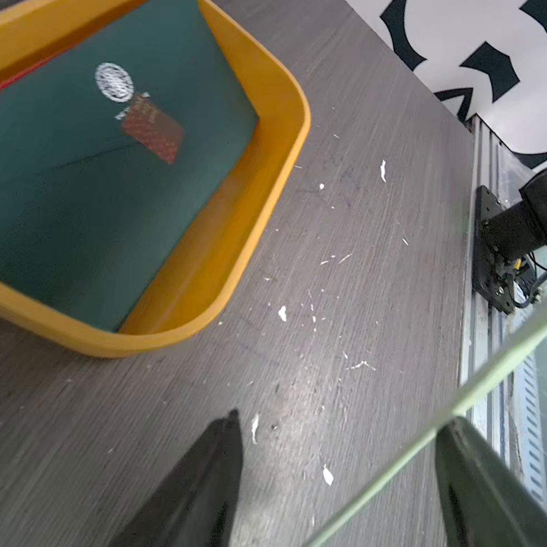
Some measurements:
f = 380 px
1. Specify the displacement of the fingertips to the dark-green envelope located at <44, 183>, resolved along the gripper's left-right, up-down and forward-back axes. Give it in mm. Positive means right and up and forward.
(-132, 27, 103)
